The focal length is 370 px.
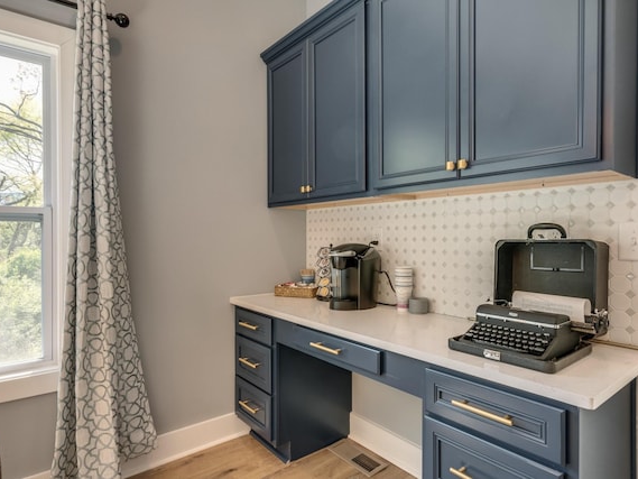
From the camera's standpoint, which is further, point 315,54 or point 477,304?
point 315,54

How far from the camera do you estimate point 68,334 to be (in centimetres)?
172

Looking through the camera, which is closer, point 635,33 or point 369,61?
point 635,33

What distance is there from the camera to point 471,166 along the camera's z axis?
1388 millimetres

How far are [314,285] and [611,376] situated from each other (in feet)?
5.44

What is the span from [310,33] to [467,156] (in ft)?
4.11

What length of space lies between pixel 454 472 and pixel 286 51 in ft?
7.50

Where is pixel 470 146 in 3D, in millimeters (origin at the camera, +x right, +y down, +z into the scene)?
(566, -348, 1383)

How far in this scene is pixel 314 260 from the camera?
2.63 metres

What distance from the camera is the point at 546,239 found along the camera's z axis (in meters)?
1.32

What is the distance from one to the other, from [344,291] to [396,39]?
121cm

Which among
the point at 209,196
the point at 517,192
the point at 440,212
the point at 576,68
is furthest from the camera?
the point at 209,196

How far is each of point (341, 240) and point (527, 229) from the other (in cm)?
113

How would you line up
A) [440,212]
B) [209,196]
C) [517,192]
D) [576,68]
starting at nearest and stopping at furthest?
[576,68] → [517,192] → [440,212] → [209,196]

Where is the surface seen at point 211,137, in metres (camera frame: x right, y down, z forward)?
(-0.65, -0.62, 2.28)

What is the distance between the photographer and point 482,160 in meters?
1.35

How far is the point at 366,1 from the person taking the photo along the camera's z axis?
1780 millimetres

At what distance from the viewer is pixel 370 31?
177 cm

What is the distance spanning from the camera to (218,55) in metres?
2.29

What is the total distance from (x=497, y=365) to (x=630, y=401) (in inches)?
22.3

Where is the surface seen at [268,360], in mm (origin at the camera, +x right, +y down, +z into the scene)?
(-271, 653, 2025)

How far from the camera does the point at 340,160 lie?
194 centimetres

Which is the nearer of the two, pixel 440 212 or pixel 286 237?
pixel 440 212
